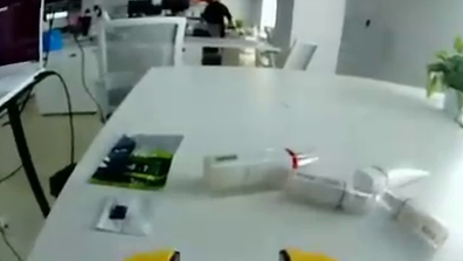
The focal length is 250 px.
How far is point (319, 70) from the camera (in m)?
3.07
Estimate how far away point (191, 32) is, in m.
3.82
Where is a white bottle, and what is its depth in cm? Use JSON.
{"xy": [249, 171], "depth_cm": 32.0}
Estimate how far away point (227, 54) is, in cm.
443.7
